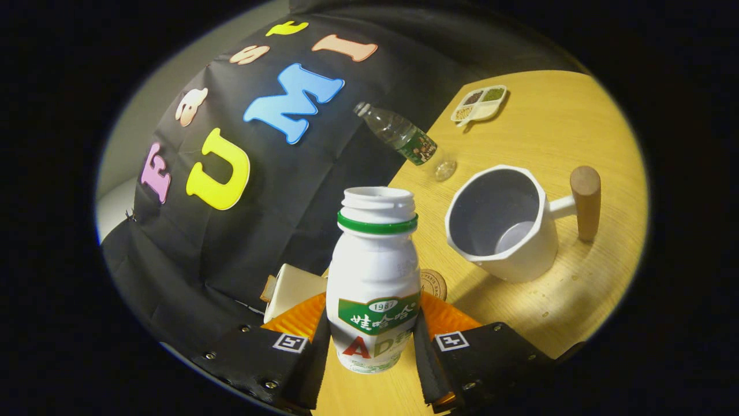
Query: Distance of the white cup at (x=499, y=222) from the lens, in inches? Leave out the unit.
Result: 5.9
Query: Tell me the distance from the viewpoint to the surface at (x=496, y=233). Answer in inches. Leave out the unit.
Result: 6.0
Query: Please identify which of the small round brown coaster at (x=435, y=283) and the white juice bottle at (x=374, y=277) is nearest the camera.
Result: white juice bottle
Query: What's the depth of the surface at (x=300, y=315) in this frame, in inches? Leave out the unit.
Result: 3.8
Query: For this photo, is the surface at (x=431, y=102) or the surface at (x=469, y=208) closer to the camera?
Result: surface at (x=469, y=208)
